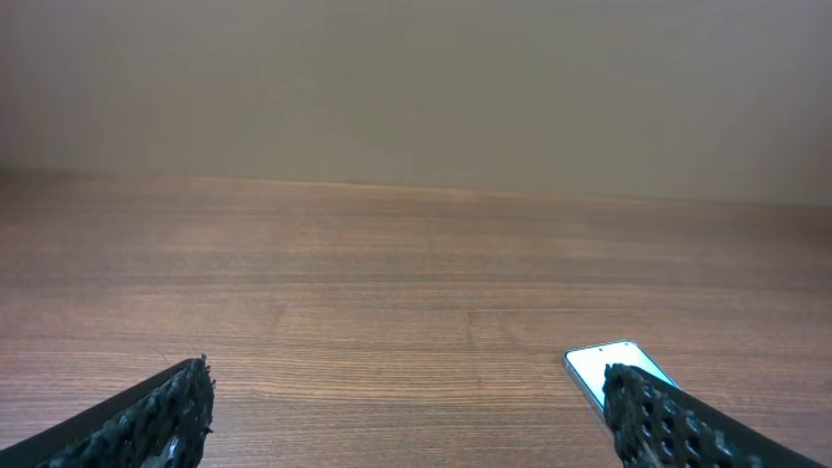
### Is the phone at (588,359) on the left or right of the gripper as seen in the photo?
I'm going with right.

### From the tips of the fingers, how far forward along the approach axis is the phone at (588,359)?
Still 7.3 in.

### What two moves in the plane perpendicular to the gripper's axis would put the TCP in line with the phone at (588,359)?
You'd move 5.4 in right and 6.4 in down.

